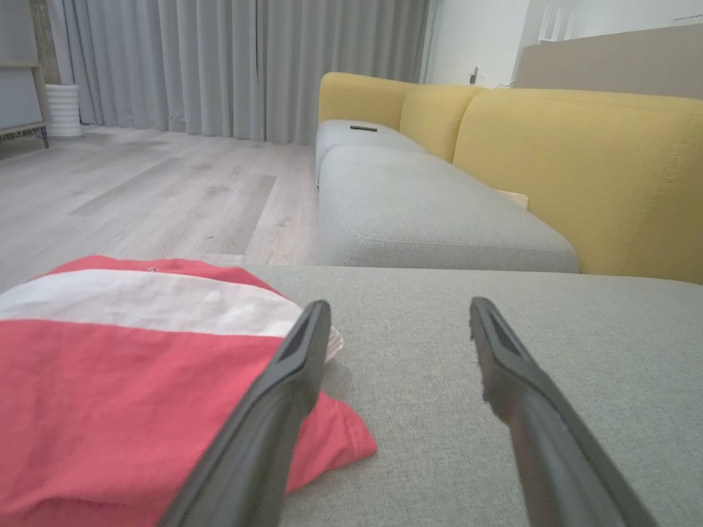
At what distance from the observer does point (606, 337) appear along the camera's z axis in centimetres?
34.8

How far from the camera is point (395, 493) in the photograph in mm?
204

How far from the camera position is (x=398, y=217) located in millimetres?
751

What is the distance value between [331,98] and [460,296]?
2.703m

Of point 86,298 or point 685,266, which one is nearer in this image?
point 86,298

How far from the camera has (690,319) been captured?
1.338 ft

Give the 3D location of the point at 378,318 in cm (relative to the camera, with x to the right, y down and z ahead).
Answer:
(2.8, 5.5, 36.0)

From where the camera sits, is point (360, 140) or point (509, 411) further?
point (360, 140)

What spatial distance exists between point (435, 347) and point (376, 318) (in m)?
0.069

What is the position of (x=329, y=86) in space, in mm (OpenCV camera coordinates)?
(-152, -1323, 2749)

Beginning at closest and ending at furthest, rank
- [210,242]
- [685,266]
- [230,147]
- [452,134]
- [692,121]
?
[692,121]
[685,266]
[210,242]
[452,134]
[230,147]

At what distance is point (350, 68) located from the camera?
3.467 metres

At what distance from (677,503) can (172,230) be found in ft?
5.234

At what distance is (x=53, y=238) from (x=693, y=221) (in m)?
1.847

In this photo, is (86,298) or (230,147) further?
(230,147)

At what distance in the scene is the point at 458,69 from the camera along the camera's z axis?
2.469m

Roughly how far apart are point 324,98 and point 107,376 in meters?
2.922

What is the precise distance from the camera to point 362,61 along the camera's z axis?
3455 millimetres

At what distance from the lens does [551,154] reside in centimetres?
95.1

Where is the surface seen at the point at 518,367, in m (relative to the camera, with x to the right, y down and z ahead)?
(0.037, 0.023, 0.073)

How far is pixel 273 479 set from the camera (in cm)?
6.3

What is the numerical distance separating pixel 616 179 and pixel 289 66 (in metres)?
3.364

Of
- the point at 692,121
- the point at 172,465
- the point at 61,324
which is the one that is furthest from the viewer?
the point at 692,121
